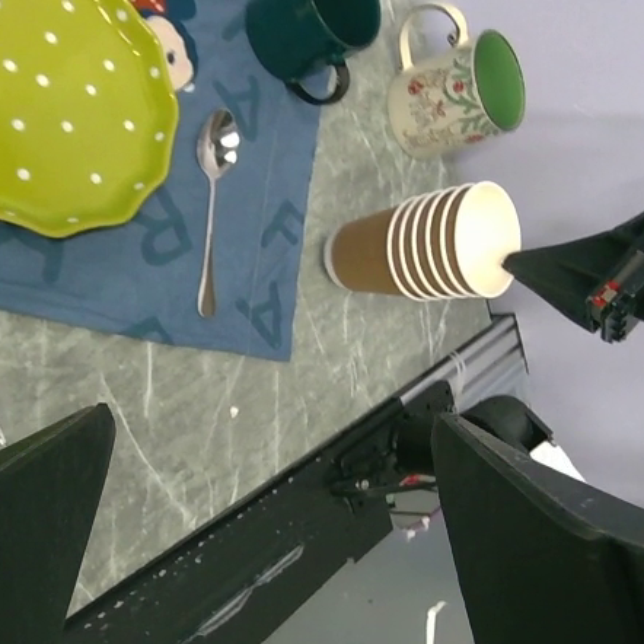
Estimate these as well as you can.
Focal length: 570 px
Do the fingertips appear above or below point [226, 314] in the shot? below
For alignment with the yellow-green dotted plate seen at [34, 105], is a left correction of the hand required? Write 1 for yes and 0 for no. 1
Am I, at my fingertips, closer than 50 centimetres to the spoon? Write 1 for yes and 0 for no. 1
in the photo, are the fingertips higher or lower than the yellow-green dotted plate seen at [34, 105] lower
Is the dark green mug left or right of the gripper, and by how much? 0.6 centimetres to the right
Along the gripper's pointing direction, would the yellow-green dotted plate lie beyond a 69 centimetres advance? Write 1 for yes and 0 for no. 0
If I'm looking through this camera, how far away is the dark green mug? 46.9 centimetres
